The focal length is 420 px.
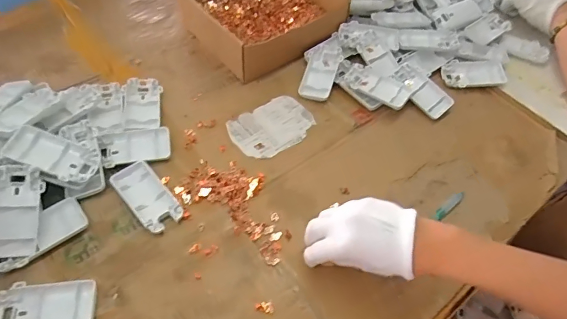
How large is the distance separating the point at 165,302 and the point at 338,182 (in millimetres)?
244

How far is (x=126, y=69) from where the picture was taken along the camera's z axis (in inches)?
24.44

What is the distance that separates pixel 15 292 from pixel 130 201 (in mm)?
140

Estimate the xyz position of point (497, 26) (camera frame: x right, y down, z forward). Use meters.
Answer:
(0.350, -0.217, 0.697)

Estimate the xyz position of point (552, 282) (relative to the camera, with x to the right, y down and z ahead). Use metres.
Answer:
(0.215, 0.098, 0.339)

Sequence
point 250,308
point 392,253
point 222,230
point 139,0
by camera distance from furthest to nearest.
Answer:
1. point 139,0
2. point 222,230
3. point 250,308
4. point 392,253

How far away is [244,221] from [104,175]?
0.559 feet

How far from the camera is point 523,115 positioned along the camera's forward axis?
0.623m

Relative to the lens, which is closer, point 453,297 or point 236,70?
point 453,297

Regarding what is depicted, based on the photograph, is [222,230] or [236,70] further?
[236,70]

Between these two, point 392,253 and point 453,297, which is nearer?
point 392,253

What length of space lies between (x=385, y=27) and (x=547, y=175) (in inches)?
12.27

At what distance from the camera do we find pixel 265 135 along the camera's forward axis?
57.1 cm

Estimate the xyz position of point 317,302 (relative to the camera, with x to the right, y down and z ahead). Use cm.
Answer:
(3.5, 14.9, 44.3)

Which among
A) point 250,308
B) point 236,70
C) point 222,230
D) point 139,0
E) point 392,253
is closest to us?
point 392,253

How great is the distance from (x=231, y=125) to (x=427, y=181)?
10.57 inches

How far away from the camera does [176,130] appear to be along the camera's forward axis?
0.558m

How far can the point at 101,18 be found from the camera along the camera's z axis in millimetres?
693

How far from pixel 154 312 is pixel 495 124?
1.691 ft

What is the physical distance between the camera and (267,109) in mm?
597

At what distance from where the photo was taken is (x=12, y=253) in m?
0.437

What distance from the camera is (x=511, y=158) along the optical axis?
0.582 m

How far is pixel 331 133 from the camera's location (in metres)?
0.579
